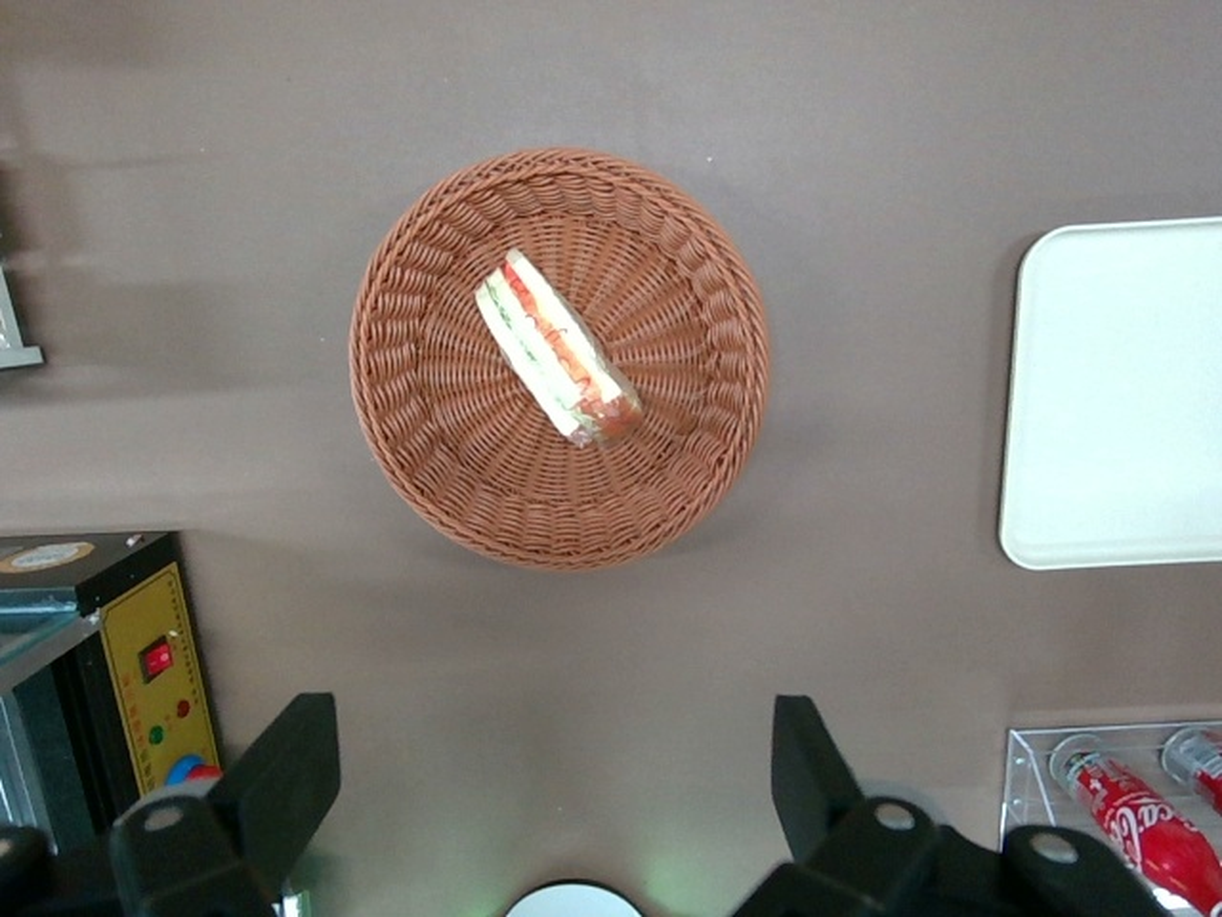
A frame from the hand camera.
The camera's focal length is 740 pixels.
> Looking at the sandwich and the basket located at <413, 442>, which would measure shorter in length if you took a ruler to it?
The sandwich
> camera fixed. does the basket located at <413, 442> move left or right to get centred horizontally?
Right
